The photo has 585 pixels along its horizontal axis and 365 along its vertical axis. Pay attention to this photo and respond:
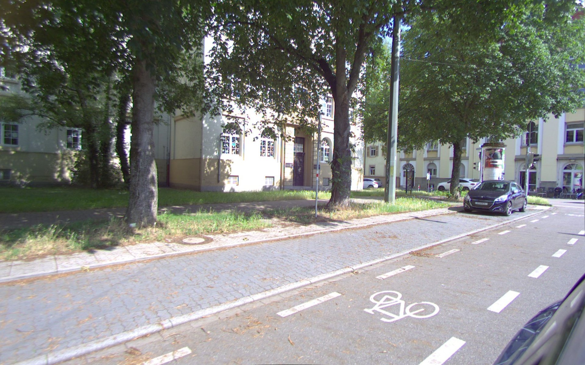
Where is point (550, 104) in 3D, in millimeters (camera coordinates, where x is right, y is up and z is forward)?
(13904, 3832, 16090)

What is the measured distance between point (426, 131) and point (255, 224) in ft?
51.6

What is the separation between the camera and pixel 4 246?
199 inches

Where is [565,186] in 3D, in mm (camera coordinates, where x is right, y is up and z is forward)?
(27629, -772, 30167)

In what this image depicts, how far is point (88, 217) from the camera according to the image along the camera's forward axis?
8106mm

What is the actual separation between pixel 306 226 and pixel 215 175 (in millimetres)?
13981

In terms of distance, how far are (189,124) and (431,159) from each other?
108 feet

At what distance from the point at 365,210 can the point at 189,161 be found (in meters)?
14.8

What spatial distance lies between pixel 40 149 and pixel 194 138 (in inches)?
387

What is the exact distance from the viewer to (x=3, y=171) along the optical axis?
745 inches

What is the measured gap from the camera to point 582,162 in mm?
29474

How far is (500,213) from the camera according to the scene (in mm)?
12881

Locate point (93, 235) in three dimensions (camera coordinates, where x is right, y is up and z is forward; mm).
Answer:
(-3809, -1056, 5888)

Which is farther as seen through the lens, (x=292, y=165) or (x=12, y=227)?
(x=292, y=165)

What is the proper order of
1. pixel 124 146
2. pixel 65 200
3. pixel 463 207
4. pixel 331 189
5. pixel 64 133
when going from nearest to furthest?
pixel 331 189 < pixel 65 200 < pixel 463 207 < pixel 64 133 < pixel 124 146

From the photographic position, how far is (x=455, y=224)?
9.72 m

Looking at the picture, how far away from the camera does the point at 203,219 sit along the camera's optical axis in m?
8.16

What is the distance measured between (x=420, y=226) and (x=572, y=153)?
31.9 m

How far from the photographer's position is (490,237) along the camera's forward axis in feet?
26.0

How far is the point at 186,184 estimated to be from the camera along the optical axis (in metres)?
22.2

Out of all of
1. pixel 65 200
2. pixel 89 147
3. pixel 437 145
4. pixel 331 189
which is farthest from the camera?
pixel 437 145

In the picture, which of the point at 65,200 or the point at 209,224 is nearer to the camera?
the point at 209,224

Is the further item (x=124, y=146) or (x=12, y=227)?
(x=124, y=146)
